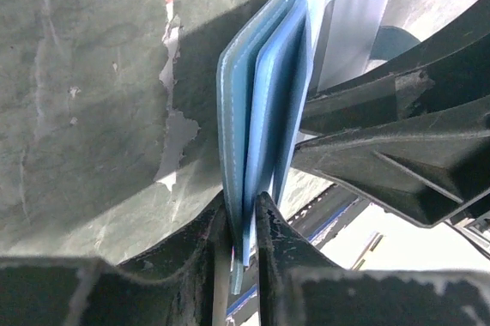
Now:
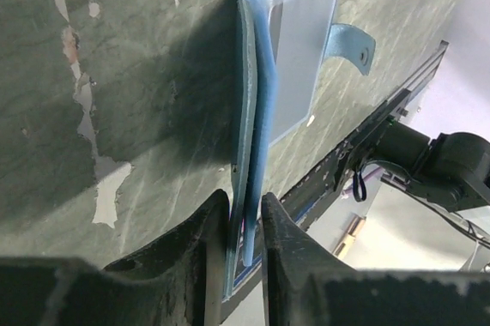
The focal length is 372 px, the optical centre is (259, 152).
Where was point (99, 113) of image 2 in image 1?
[181, 62]
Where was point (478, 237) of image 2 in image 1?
out of view
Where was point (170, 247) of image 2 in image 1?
on the gripper
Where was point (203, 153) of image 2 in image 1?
hidden
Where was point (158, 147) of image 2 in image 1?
hidden
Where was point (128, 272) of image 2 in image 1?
on the gripper
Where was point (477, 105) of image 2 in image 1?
out of view
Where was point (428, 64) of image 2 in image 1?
hidden
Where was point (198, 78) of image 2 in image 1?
hidden
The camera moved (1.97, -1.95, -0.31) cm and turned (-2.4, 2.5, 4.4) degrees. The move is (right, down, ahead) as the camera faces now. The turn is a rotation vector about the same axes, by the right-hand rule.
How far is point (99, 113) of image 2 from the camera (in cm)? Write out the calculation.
Same point in image 1: (181, 62)
Lens distortion: small
With the camera's turn undone = (181, 62) rotated by (2.4, -2.5, -4.4) degrees = (155, 51)
Shift in y = 51 - 113 = -62 px
Pixels from centre = 51 - 152 = -101 px
Depth = (focal length × move down - pixels from centre × move ahead) / shift = (372 × (-1.95) - (-101) × (-0.31)) / (-62) = (-725.4 - 31.31) / (-62) = -756.71 / (-62) = 12.2 cm
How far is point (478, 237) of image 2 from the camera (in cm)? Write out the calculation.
Same point in image 1: out of view, so can't triangulate
Depth by eye ≈ 75.5 cm
